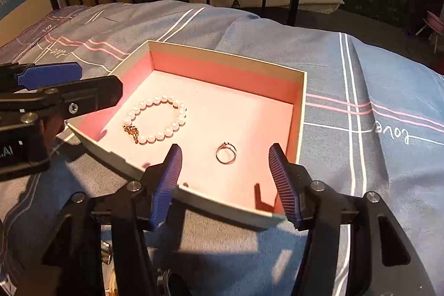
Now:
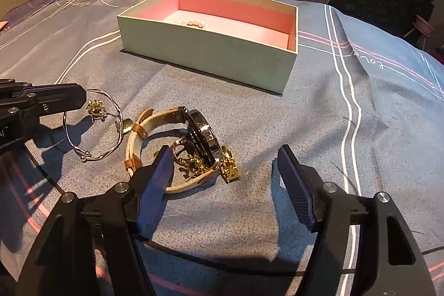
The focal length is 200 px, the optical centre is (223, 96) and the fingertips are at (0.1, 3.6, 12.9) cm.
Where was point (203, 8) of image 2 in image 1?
[183, 70]
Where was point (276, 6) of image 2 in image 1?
[278, 72]
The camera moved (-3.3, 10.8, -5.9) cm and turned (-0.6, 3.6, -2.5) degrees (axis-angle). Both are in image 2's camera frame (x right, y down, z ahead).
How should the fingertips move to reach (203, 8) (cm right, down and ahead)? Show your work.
In image 1: (183, 70)
Lens distortion: too large to triangulate
Estimated depth ≈ 30.8 cm
Right of the camera ≈ -3.4 cm
Down from the camera ≈ -14.6 cm
From the fingertips = (right, down, depth) - fingertips = (-3.4, -14.6, 30.8) - (0.1, 3.6, 12.9) = (-3.5, -18.2, 17.9) cm
Is that point where the fingertips would close? no
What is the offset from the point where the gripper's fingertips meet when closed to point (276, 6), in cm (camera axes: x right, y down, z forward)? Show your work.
In image 1: (278, 72)
Lens distortion: too large to triangulate
Estimated depth ≈ 26.8 cm
Right of the camera ≈ 7.9 cm
Down from the camera ≈ -13.3 cm
From the fingertips = (right, down, depth) - fingertips = (7.9, -13.3, 26.8) - (0.1, 3.6, 12.9) = (7.8, -16.9, 13.9) cm
Is that point where the fingertips would close? no
